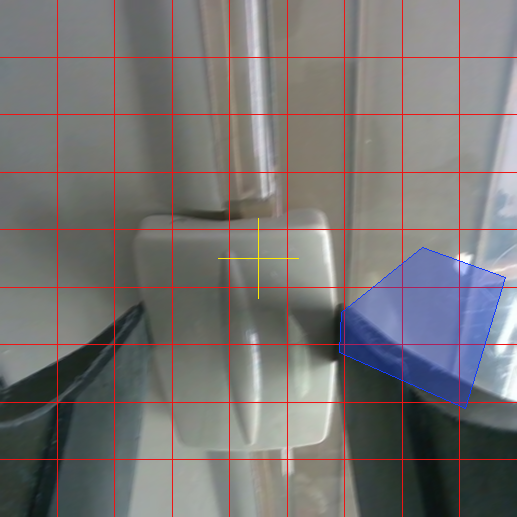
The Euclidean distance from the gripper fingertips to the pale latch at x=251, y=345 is 0.4 inches.
